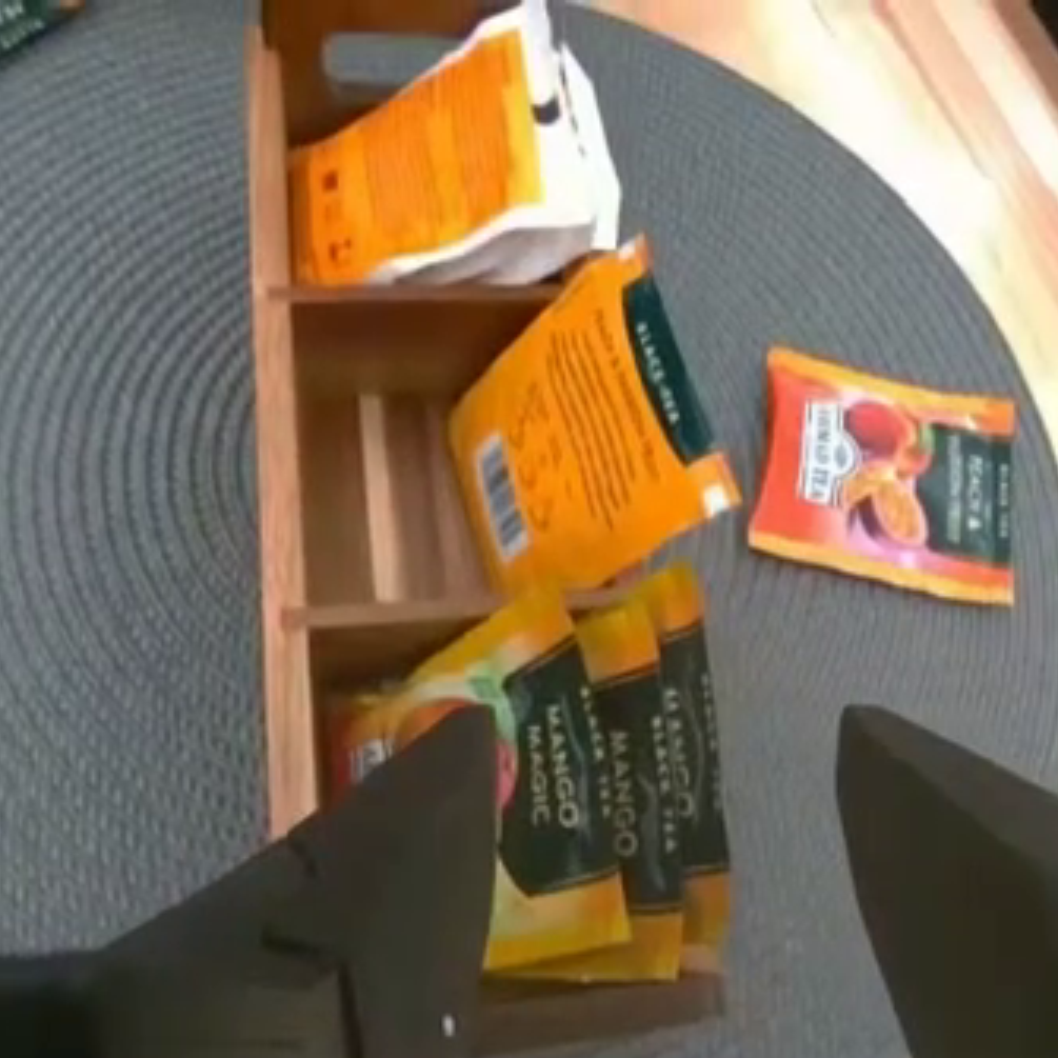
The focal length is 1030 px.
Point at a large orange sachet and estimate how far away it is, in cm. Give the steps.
Position in the image: (889, 453)
Edge pixels: (769, 452), (1012, 507)
Span in the image = √((1012 - 769)² + (507 - 452)²) = 249 px
Actual span ≈ 7.4 cm
Distance = focal length · actual span / span in the image = 1030 · 7.4 / 249 = 30.6 cm
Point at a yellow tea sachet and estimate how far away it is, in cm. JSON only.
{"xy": [595, 472], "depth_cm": 21.7}
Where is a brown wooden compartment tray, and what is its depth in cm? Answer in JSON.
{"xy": [371, 352], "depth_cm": 24.7}
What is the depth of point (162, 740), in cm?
23.0
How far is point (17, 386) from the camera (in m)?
0.26
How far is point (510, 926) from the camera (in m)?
0.18
